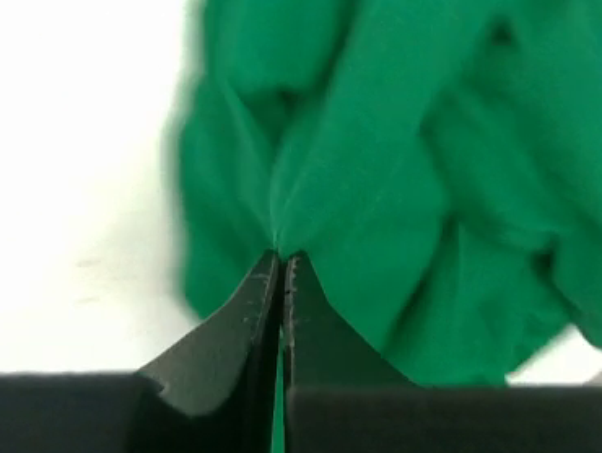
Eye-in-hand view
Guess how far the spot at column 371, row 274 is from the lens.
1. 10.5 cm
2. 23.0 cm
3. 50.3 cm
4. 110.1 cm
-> 2. 23.0 cm
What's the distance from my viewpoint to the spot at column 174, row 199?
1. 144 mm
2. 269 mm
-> 2. 269 mm
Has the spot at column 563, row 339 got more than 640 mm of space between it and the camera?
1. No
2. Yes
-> 1. No
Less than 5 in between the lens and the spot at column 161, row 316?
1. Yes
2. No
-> 2. No
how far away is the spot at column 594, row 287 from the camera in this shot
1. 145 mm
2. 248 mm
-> 2. 248 mm
